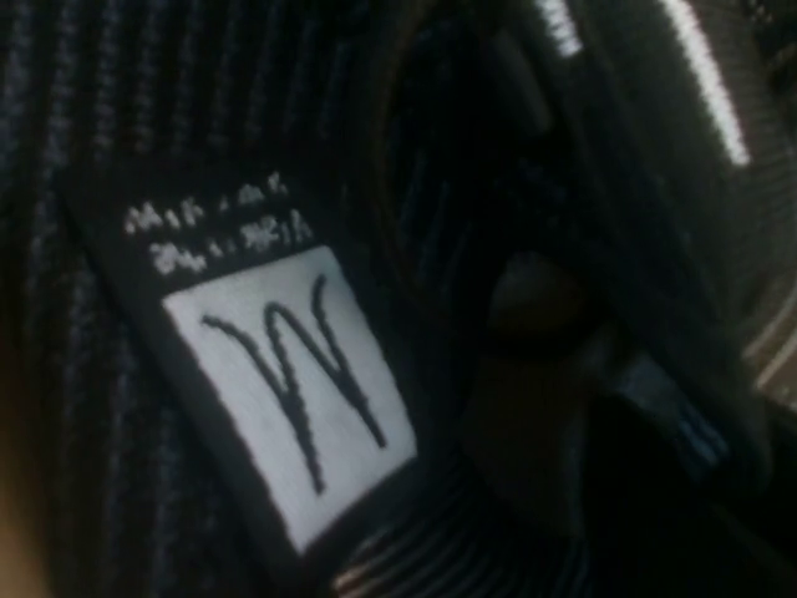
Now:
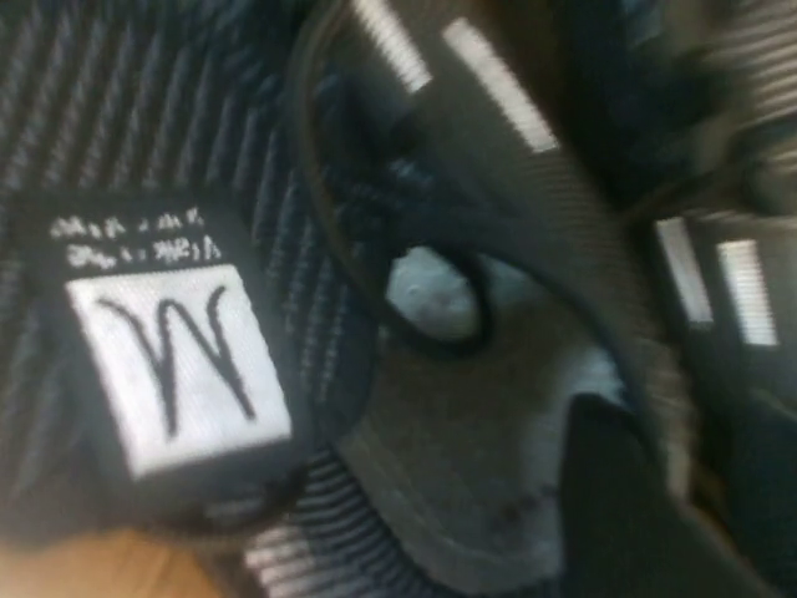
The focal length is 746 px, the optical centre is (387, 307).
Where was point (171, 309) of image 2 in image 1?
moved
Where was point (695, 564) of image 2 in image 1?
on the gripper
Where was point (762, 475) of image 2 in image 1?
moved
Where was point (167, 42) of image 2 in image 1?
out of view
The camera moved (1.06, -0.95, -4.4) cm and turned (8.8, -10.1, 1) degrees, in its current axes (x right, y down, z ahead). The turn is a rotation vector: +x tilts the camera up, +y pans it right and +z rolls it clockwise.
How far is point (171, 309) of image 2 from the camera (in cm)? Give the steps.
Same point in image 1: it moved, so can't triangulate
Depth ≈ 10.8 cm
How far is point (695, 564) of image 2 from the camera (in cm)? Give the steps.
Same point in image 1: it moves with the camera, so can't triangulate
Depth ≈ 7.1 cm
